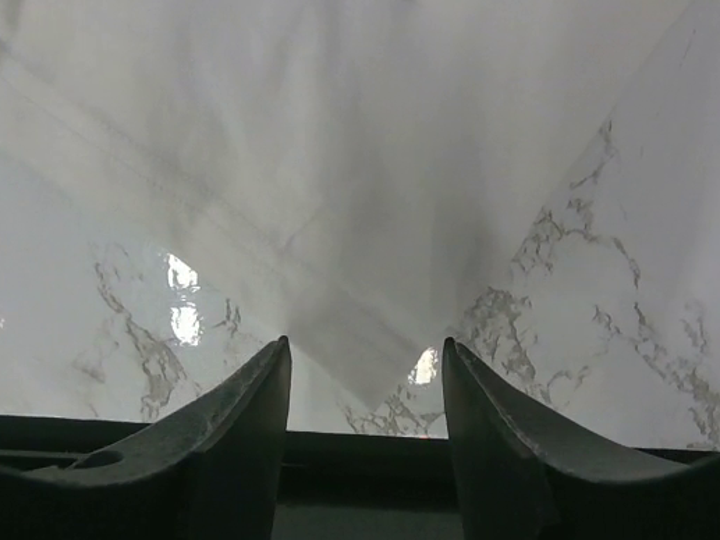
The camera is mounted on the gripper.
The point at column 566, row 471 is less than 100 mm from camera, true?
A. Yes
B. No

A.

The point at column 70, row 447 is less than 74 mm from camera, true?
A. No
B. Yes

A.

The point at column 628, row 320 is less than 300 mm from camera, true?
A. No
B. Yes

B.

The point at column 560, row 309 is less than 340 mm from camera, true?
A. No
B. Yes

B.

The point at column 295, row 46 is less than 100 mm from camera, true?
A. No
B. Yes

A.

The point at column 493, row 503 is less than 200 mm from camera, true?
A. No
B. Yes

B.

